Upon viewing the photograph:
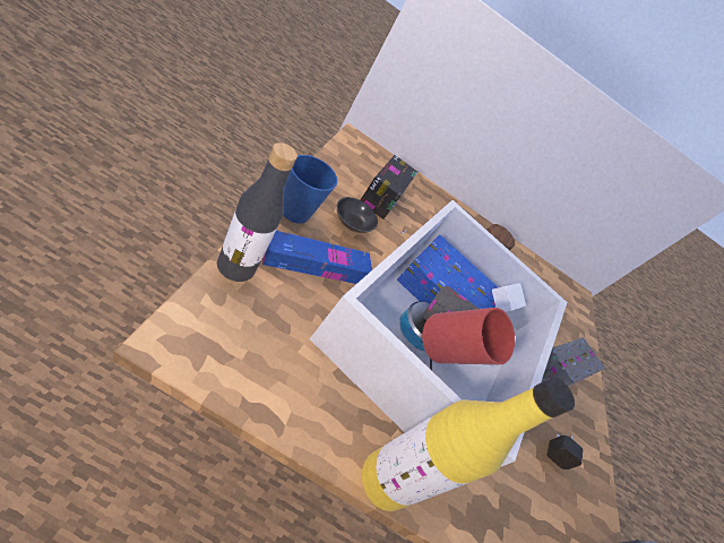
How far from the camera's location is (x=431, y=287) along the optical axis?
0.76 meters

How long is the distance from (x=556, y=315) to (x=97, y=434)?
3.466ft

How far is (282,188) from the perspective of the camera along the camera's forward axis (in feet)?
1.73

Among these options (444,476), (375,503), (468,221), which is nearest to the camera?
(444,476)

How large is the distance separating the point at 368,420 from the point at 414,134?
72.0 cm

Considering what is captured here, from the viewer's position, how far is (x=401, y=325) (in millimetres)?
722

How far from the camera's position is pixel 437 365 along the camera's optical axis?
720 millimetres

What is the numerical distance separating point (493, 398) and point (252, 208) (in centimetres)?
49.3

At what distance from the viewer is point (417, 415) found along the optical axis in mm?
583

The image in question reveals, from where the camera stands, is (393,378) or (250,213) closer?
(250,213)

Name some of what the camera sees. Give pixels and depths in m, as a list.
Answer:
- mug [465, 337]: 0.555 m
- box [447, 272]: 0.770 m
- bowl [356, 215]: 0.863 m

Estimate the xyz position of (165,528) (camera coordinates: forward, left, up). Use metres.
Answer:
(0.951, 0.446, -0.584)

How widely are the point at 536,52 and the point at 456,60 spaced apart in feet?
0.53

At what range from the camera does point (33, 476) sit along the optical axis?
90.0cm

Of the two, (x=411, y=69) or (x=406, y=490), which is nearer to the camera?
(x=406, y=490)

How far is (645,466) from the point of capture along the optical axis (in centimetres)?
184.7

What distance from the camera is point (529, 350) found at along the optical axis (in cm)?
73.8

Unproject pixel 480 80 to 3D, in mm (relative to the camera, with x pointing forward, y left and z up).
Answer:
(921, -260, 419)
